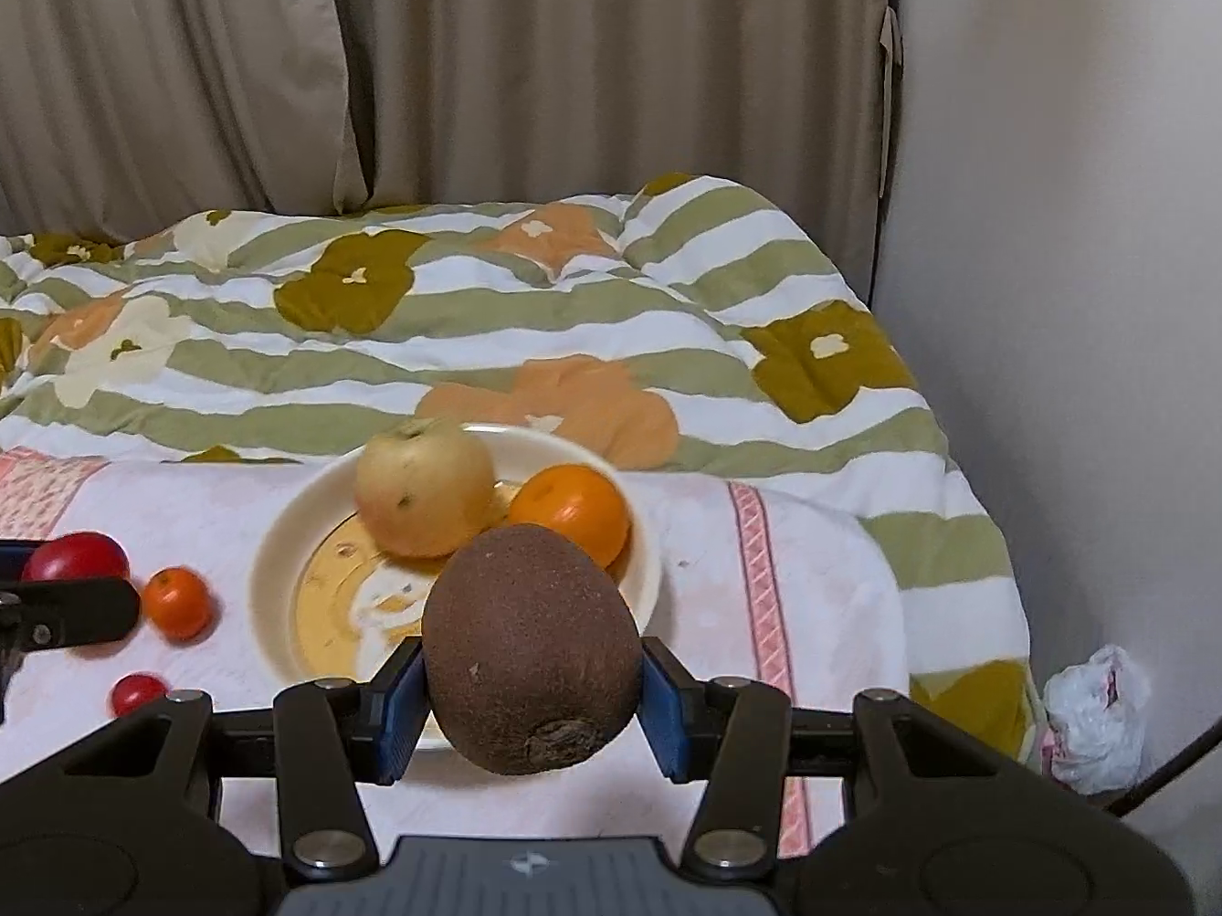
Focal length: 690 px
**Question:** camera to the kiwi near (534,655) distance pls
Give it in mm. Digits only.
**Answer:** 119

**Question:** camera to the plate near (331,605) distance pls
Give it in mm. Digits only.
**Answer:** 332

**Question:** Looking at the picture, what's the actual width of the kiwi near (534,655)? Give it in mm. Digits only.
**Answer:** 41

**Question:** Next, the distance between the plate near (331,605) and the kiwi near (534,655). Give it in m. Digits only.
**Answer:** 0.236

